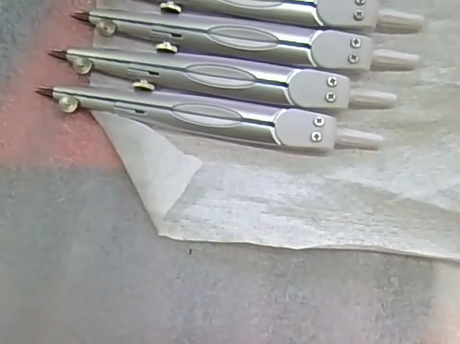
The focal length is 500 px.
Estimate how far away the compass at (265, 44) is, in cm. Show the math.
Edge pixels: (81, 20), (419, 60)
Real size ≈ 13.0 cm
Apparent size = √((419 - 81)² + (60 - 20)²) = 340 px
Depth = focal length × real size / apparent size = 500 × 13.0 / 340 = 19.1 cm
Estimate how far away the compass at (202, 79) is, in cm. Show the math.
Edge pixels: (49, 53), (396, 101)
Real size ≈ 13.4 cm
Apparent size = √((396 - 49)² + (101 - 53)²) = 350 px
Depth = focal length × real size / apparent size = 500 × 13.4 / 350 = 19.1 cm
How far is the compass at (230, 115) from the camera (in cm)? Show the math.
Edge pixels: (38, 93), (382, 139)
Real size ≈ 13.3 cm
Apparent size = √((382 - 38)² + (139 - 93)²) = 347 px
Depth = focal length × real size / apparent size = 500 × 13.3 / 347 = 19.2 cm
